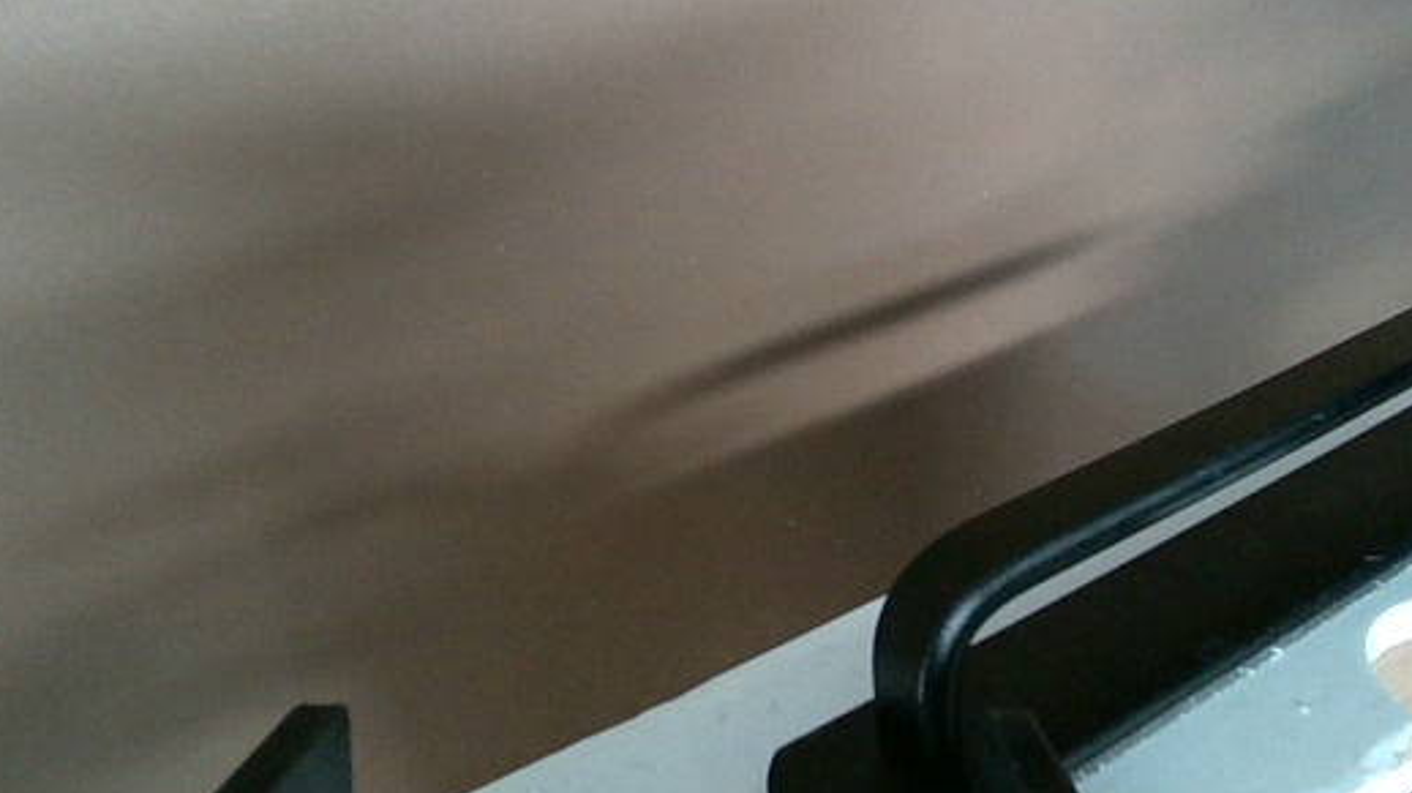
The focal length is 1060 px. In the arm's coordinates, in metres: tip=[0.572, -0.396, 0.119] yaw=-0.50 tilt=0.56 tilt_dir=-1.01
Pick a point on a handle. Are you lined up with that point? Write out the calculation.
Handle: pixel (1053, 527)
Spot straight below the gripper: (451, 432)
Gap right in the picture ≈ 0.057 m
Gap up in the picture ≈ 0.031 m, ignoring height (the point only appears below the landing spot because of the viewpoint)
Picture right, in the arm's axes = (cos(yaw), sin(yaw)) = (cos(-0.50), sin(-0.50)) = (0.878, -0.479)
Picture up, in the arm's axes = (-sin(yaw), cos(yaw)) = (0.479, 0.878)
Move = gap right · picture right + gap up · picture up = 0.057 · (0.878, -0.479) + 0.031 · (0.479, 0.878) = (0.065, 0.000) m
New position = tip + move = (0.572, -0.396) + (0.065, 0.000) = (0.637, -0.396) m
Length of the move = √(0.065² + 0.000²) = 0.065 m
Lined up (within 0.02 m)? 0.065 ≥ 0.02, so no
